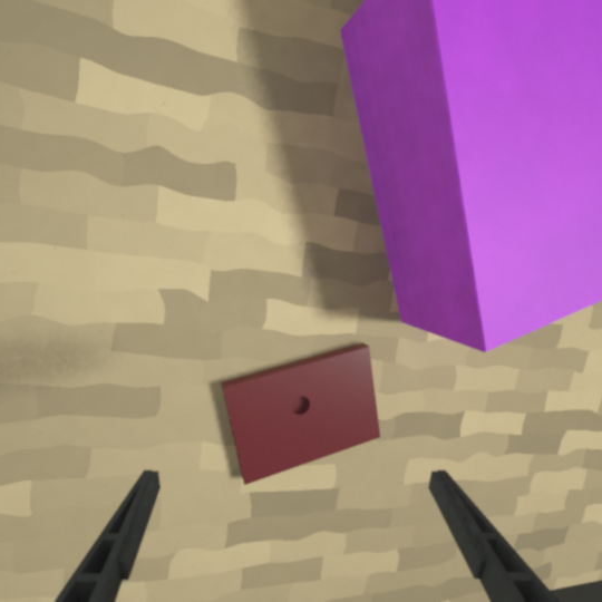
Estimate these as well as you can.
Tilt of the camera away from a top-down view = 22°
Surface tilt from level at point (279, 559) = 0°
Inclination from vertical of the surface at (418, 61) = 0°
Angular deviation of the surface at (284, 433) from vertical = 90°
